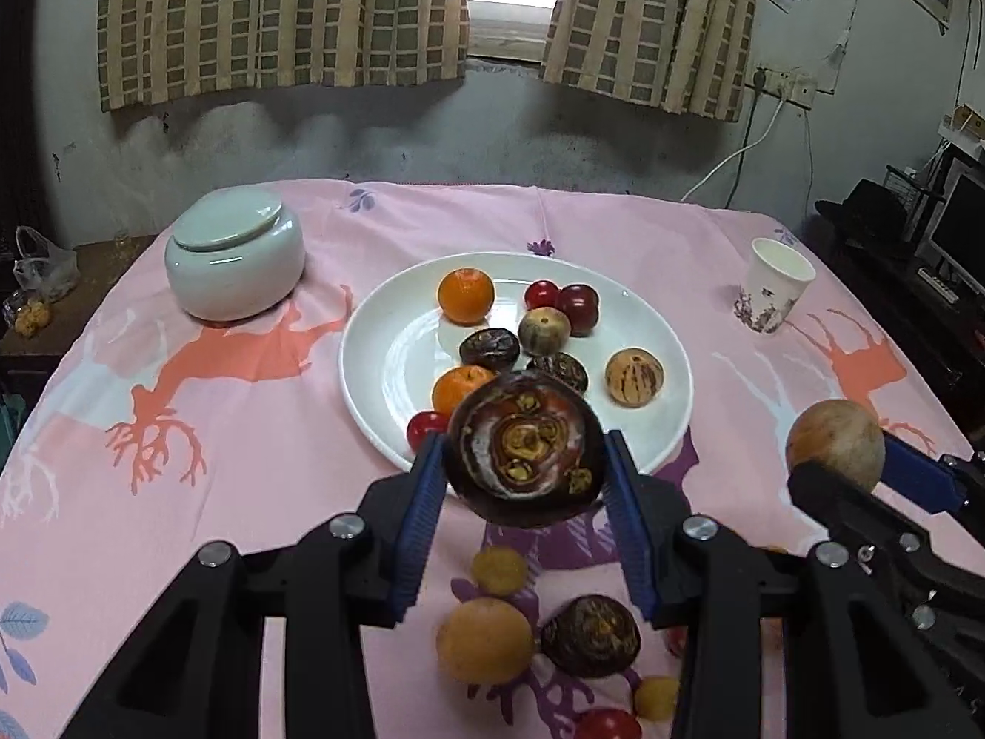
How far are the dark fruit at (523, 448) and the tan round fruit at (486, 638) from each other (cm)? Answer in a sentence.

The 3D distance between the dark fruit at (523, 448) and the tan round fruit at (486, 638) comes to 13.2 cm.

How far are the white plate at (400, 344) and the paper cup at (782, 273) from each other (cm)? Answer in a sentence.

The 3D distance between the white plate at (400, 344) and the paper cup at (782, 273) comes to 33.5 cm.

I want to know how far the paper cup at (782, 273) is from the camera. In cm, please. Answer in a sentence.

Relative to the camera, the paper cup at (782, 273) sits at a depth of 36.2 cm.

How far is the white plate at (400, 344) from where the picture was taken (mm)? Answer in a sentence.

The white plate at (400, 344) appears at a camera distance of 344 mm.

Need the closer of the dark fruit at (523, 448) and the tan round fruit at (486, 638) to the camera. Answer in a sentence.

Depth-wise, of the dark fruit at (523, 448) and the tan round fruit at (486, 638), the nearer is the dark fruit.

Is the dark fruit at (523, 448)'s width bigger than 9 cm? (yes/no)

no

